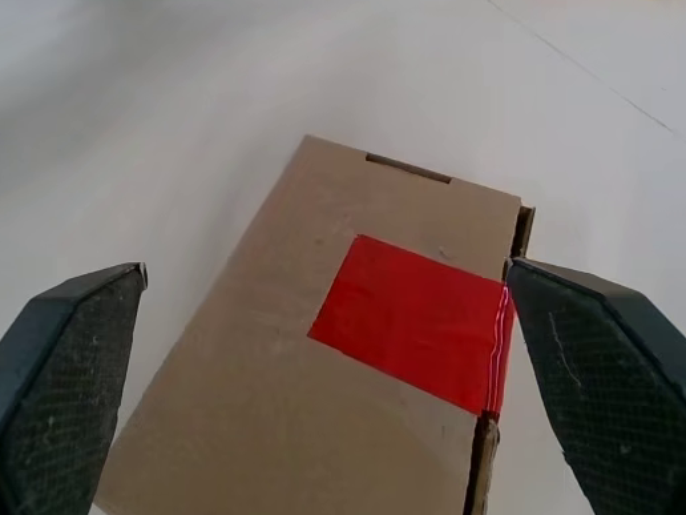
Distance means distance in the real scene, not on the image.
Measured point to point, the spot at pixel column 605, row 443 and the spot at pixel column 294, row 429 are 6.9 cm apart.
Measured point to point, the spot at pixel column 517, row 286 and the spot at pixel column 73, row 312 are 7.7 cm apart.
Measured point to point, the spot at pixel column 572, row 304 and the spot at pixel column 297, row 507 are 7.1 cm apart.
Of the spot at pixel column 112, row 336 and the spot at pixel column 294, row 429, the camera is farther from the spot at pixel column 294, row 429.
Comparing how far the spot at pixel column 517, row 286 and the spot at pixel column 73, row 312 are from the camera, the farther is the spot at pixel column 517, row 286.
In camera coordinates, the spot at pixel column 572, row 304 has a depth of 8.1 cm.
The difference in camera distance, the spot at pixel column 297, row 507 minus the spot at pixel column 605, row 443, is 3.9 cm.
